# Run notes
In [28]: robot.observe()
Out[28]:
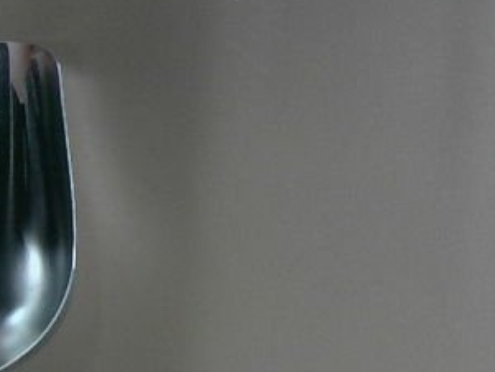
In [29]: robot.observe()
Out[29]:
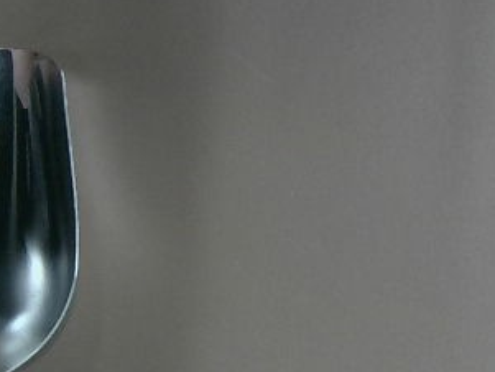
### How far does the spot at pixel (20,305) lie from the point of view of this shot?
Around 33.6 cm.

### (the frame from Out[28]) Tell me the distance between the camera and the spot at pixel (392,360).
Close to 34.0 cm.

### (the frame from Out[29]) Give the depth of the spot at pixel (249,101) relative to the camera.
Roughly 35.1 cm.

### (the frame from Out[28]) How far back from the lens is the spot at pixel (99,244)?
It's roughly 35.3 cm from the lens.

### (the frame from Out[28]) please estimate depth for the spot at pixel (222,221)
Its depth is about 34.9 cm.

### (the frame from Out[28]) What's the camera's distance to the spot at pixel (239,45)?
35.1 cm from the camera.

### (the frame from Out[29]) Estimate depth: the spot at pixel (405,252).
Around 34.3 cm.

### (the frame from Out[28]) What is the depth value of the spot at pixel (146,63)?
Somewhere near 35.4 cm.

